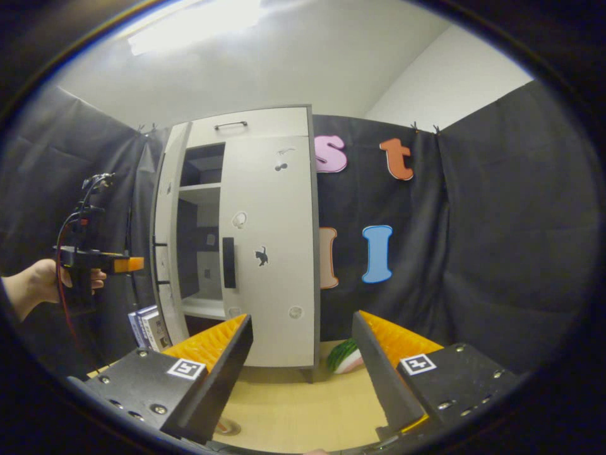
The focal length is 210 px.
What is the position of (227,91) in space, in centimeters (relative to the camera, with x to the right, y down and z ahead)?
(-89.0, -186.8, 178.0)

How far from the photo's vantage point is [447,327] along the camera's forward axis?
0.809m

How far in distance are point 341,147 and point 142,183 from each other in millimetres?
1175

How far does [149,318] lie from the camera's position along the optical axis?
533 mm

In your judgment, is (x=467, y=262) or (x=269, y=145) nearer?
(x=269, y=145)

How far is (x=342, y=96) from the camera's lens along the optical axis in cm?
210.9

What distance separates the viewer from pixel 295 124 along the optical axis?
606 mm

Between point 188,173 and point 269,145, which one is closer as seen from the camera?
point 269,145

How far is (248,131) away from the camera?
60.0cm

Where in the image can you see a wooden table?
(298, 404)

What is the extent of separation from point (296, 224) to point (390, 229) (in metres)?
0.617

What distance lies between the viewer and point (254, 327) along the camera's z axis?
1.709ft

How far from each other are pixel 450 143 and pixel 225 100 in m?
2.483

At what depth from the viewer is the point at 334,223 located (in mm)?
953

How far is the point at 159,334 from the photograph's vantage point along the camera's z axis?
542 millimetres

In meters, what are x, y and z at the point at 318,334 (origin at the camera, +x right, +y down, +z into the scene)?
(0.048, 0.359, 0.521)

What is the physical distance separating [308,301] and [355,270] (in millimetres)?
476

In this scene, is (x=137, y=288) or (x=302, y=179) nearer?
(x=302, y=179)
